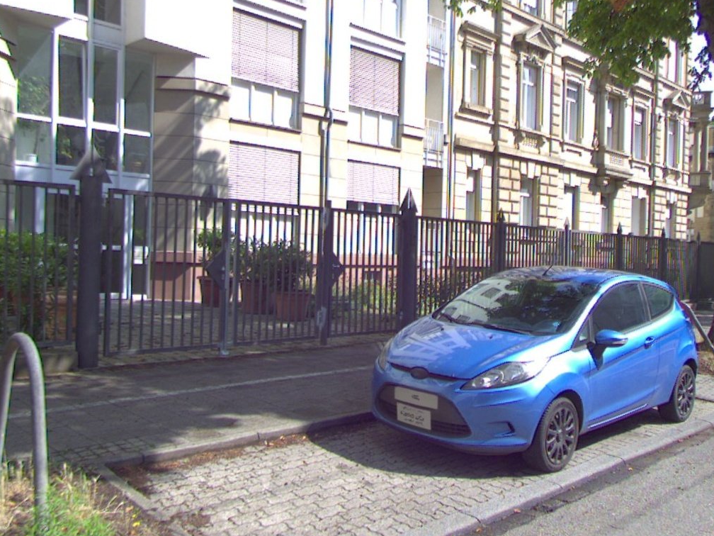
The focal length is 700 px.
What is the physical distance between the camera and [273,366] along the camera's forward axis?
829 cm

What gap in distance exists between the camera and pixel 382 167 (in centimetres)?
1966

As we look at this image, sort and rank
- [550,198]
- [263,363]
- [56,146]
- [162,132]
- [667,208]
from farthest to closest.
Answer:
[667,208] > [550,198] > [56,146] > [162,132] > [263,363]

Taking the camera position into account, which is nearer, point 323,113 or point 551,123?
point 323,113

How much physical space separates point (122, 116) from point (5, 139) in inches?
99.0

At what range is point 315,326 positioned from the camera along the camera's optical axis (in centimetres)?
1023

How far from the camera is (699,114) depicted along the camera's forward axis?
34.9 metres

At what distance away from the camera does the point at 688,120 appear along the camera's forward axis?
1354 inches

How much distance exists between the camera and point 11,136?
561 inches

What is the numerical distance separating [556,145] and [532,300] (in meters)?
19.4

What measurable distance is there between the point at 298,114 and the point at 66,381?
38.3 ft

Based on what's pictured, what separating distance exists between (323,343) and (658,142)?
26.8 metres

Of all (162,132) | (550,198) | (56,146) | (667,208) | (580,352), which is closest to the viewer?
(580,352)

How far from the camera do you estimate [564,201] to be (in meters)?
26.6

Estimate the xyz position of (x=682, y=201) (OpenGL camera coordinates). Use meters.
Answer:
(15.60, 3.10, -34.04)

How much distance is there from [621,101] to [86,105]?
71.7 feet

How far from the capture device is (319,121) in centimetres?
1781

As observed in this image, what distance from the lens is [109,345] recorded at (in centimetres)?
798

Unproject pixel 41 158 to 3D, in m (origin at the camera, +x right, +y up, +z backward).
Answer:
(-6.73, 2.25, -14.81)

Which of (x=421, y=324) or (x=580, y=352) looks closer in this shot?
(x=580, y=352)

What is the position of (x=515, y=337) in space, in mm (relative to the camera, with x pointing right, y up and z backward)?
(1236, -524, -5526)

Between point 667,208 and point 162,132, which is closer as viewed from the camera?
point 162,132

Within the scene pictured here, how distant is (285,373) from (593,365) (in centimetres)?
355
